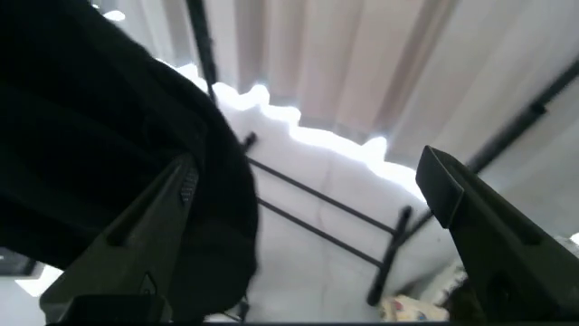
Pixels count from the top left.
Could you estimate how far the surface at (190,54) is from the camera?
140.2 centimeters
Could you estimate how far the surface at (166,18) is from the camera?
131.5 centimeters
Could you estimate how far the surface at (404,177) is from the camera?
114.0 centimeters
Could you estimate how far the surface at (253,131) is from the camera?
125.1 centimeters
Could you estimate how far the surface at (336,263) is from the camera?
98.5 centimeters
